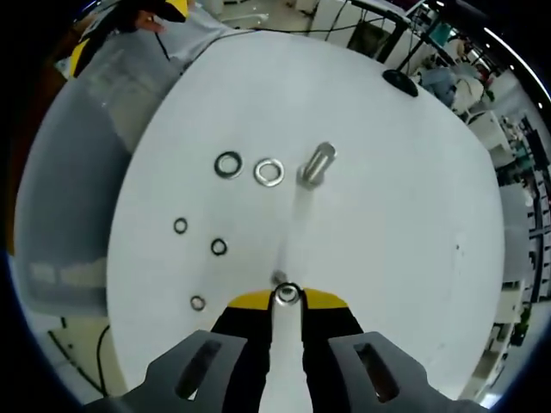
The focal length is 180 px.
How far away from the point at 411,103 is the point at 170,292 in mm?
583

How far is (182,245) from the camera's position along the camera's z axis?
181 millimetres

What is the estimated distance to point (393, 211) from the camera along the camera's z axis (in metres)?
0.224

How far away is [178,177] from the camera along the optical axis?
0.646 ft

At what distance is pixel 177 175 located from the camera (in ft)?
0.647

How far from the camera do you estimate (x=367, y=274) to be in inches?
7.88

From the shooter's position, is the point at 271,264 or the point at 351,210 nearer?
the point at 271,264

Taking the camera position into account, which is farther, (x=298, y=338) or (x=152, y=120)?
(x=152, y=120)

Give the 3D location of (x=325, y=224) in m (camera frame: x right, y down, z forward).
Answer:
(0.051, 0.016, 0.207)

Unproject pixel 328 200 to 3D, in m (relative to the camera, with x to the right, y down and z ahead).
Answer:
(0.056, -0.012, 0.214)

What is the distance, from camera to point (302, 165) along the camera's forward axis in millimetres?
220

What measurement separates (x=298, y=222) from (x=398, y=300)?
0.613 feet

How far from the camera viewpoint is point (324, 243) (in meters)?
0.202

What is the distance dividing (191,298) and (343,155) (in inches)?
10.30

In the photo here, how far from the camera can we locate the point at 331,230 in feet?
0.678

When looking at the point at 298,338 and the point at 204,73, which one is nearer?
the point at 298,338

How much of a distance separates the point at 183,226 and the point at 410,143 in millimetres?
386
